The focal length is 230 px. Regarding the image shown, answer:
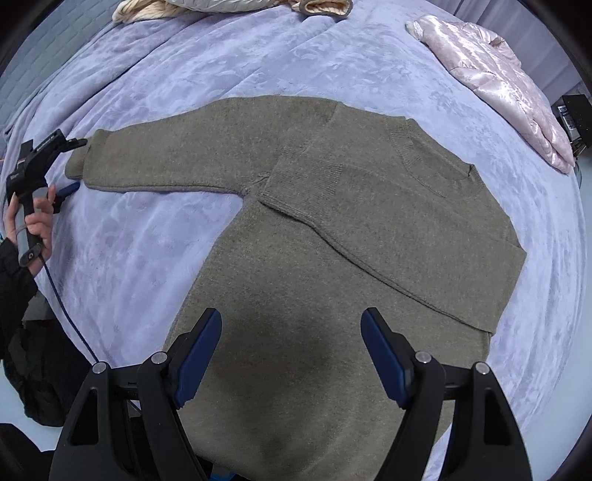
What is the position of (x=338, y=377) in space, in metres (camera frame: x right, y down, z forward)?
(0.054, 0.138, 0.222)

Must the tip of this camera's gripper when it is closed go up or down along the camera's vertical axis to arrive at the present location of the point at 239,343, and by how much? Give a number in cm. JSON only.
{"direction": "down", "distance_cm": 6.1}

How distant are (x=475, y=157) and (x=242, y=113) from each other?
0.375 meters

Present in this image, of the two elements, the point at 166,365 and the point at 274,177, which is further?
the point at 274,177

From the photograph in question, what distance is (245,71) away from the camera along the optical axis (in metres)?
0.286

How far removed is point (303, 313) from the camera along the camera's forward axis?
0.235 meters

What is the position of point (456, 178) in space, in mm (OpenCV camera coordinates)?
(243, -108, 256)

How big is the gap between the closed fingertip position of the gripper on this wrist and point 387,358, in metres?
0.064

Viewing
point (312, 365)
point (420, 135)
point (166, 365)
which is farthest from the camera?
point (420, 135)

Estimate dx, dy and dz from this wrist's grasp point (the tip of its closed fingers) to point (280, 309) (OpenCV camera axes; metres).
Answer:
(-0.012, 0.023, 0.106)

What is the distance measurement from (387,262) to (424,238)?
0.205 feet

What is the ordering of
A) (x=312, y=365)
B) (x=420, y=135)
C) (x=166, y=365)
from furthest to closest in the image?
(x=420, y=135)
(x=312, y=365)
(x=166, y=365)

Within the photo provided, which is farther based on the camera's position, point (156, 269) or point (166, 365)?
point (156, 269)

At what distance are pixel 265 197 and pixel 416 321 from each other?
9.01 inches

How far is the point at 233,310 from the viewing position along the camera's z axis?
23.3cm

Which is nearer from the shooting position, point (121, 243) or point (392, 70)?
point (121, 243)

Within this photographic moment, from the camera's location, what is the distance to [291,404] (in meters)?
0.215

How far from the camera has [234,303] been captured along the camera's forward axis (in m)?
0.235

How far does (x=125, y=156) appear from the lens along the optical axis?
10.26 inches

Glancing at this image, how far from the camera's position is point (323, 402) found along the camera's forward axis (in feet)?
0.708

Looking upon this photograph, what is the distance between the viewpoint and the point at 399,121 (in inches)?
10.34

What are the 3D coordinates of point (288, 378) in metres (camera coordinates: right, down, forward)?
(-0.001, 0.137, 0.221)

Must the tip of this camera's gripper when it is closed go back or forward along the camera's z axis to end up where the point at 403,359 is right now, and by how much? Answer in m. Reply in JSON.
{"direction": "back", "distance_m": 0.059}

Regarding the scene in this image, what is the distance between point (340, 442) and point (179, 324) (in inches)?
9.63

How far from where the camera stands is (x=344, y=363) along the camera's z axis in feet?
0.737

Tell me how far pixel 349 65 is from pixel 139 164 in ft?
1.240

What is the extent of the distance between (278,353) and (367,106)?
1.155 ft
